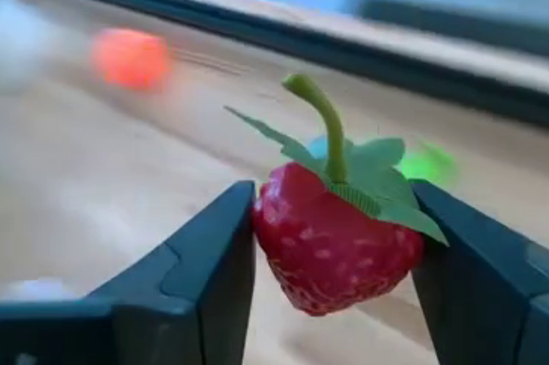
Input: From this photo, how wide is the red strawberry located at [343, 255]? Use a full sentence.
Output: Edge to edge, the red strawberry located at [343, 255] spans 2.9 centimetres.
